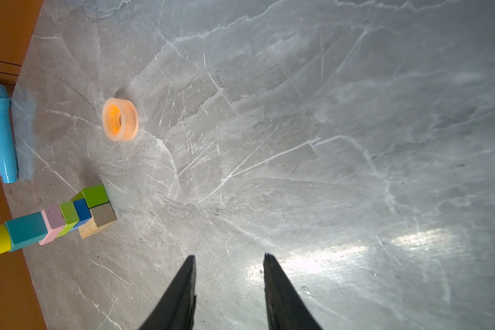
> What distance is the tan block @ [98, 222] from the robot's fingertips in centimetres?
27.0
